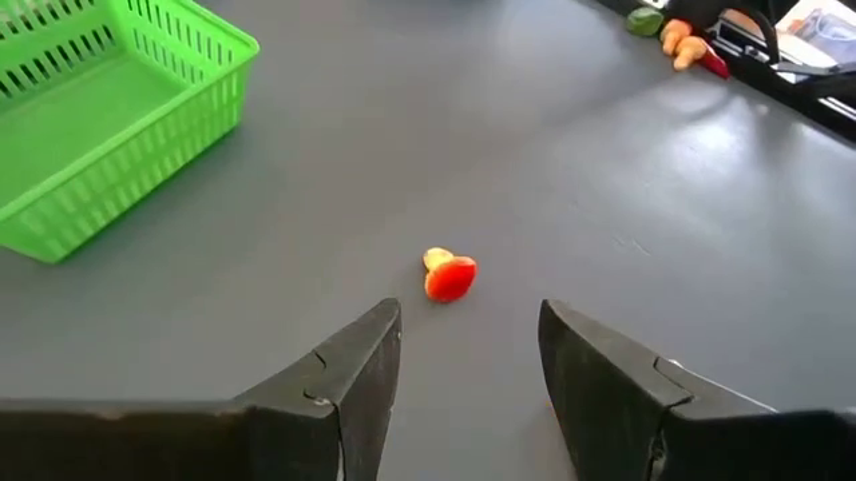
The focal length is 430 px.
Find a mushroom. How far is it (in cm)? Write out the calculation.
Location: (452, 269)
Edges: (425, 275), (475, 275)
Span in the image = 475 - 425 = 50 px
Real span ~ 2.7 cm
Depth = focal length * real span / span in the image = 430 * 2.7 / 50 = 23.2 cm
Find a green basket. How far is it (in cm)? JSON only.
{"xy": [126, 68], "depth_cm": 26.4}
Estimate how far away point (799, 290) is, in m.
0.323
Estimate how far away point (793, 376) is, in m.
0.282
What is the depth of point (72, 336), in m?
0.191
